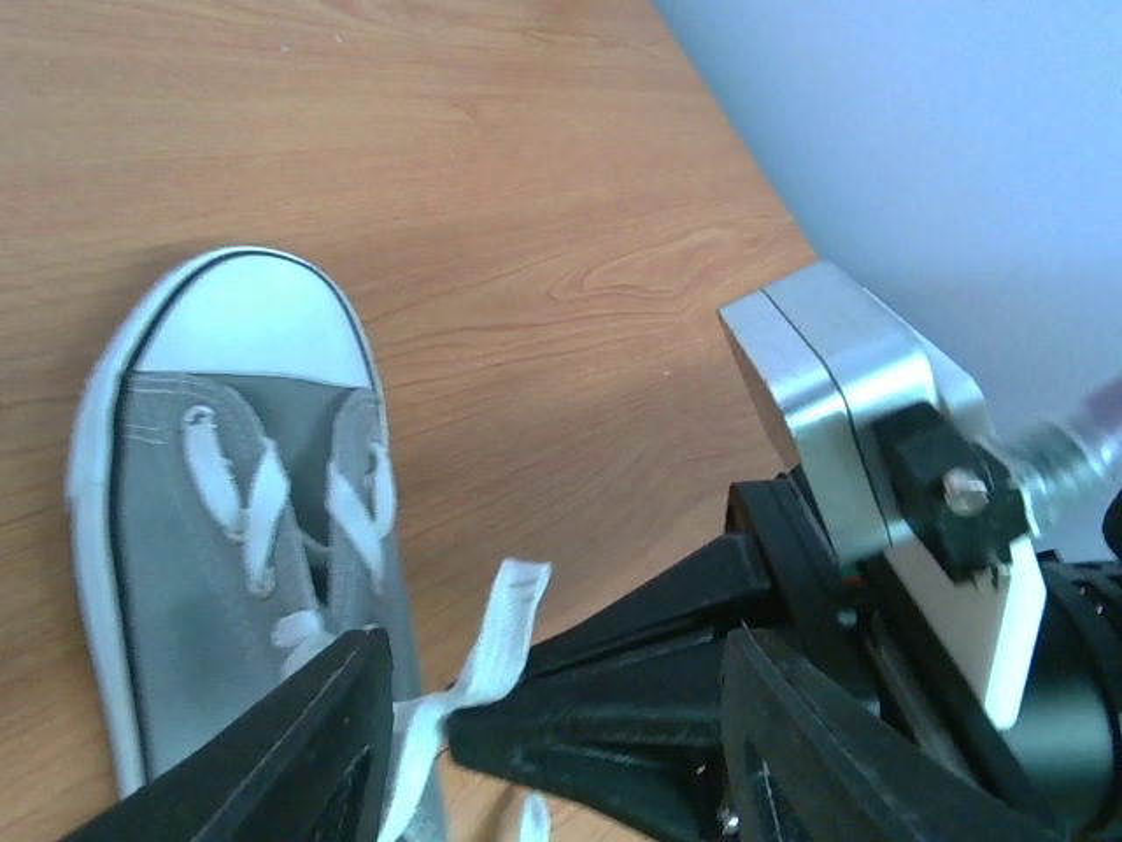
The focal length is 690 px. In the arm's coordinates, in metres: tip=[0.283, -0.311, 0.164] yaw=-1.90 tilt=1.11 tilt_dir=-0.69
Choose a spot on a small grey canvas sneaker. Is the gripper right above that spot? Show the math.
Small grey canvas sneaker: at (232, 499)
Where the gripper would land: (265, 764)
Gap right in the image ≈ -0.034 m
Gap up in the image ≈ 0.059 m
Image right, in the arm's axes = (cos(yaw), sin(yaw)) = (cos(-1.90), sin(-1.90)) = (-0.323, -0.946)
Image up, in the arm's axes = (-sin(yaw), cos(yaw)) = (0.946, -0.323)
Move = gap right * image right + gap up * image up = -0.034 * (-0.323, -0.946) + 0.059 * (0.946, -0.323) = (0.067, 0.013) m
New position = tip + move = (0.283, -0.311) + (0.067, 0.013) = (0.350, -0.298) m
Length of the move = sqrt(0.067^2 + 0.013^2) = 0.068 m
Lined up (within 0.02 m)? 0.068 >= 0.02, so no
